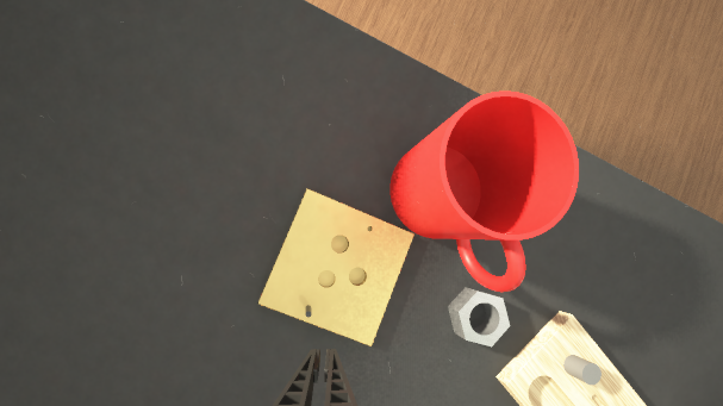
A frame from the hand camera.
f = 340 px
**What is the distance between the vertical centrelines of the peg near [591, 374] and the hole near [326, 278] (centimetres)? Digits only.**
21.4

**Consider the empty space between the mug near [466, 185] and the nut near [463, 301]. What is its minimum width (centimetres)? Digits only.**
1.8

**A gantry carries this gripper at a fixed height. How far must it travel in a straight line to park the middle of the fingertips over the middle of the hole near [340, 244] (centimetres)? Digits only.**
5.2

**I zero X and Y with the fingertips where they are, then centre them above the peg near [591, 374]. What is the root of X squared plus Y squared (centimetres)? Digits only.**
21.5

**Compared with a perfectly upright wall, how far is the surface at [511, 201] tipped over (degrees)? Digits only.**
0

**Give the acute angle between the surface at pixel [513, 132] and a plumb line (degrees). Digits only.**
0

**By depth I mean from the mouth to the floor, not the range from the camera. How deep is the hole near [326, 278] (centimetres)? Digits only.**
0.5

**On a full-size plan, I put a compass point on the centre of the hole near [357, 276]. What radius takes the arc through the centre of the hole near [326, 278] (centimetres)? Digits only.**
2.4

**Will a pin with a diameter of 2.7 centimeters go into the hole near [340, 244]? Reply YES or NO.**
NO

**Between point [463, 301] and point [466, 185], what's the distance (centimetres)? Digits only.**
9.6

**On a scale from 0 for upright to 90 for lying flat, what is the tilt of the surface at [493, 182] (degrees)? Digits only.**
0

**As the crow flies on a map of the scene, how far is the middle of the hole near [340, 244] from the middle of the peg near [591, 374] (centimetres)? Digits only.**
21.5

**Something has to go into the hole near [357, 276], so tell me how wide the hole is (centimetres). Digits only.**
1.4

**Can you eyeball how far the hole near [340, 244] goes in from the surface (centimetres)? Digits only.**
0.8

